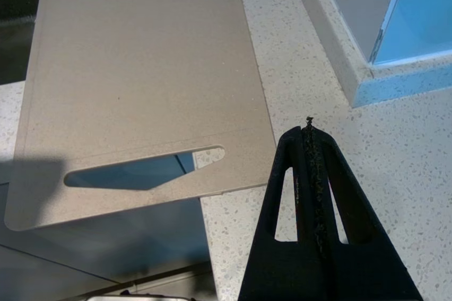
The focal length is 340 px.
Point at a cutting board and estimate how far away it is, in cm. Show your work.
Pixel: (143, 89)
Edge pixels: (23, 99), (254, 56)
Size in pixels = √((254 − 23)² + (99 − 56)²) = 235 px
Physical size ≈ 25.2 cm
Distance from the camera = focal length × physical size / size in pixels = 340 × 25.2 / 235 = 36.5 cm
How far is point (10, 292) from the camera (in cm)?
79.9
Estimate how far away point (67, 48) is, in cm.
39.4
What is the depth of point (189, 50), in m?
0.394
